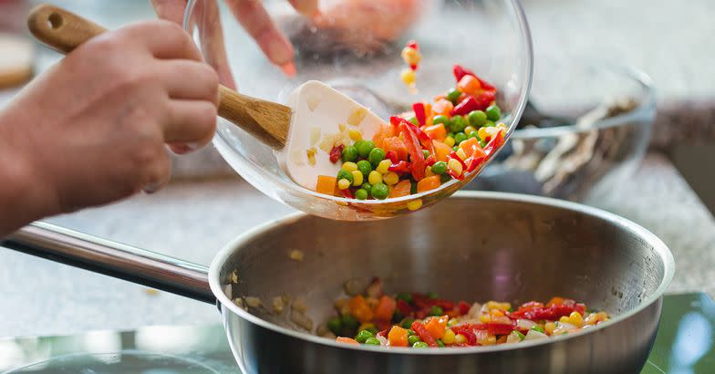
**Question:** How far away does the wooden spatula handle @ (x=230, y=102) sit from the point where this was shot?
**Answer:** About 28.9 in from the camera.

